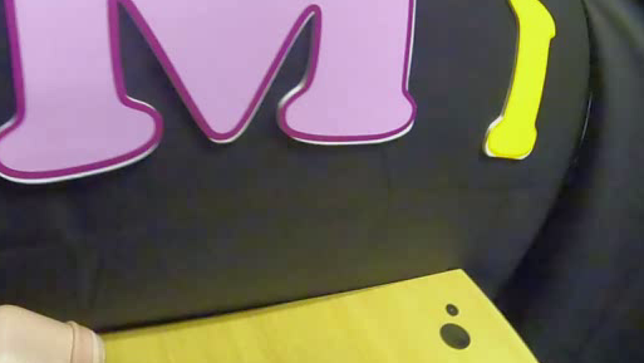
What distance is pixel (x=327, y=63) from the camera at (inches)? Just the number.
11.6
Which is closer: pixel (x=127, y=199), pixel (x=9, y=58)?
pixel (x=9, y=58)
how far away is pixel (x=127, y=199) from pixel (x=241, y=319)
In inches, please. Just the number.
12.1
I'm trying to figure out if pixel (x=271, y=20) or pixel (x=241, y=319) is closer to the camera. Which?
pixel (x=271, y=20)
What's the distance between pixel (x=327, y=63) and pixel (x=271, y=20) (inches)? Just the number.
2.3
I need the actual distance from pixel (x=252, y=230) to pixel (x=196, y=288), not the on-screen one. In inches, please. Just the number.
4.2
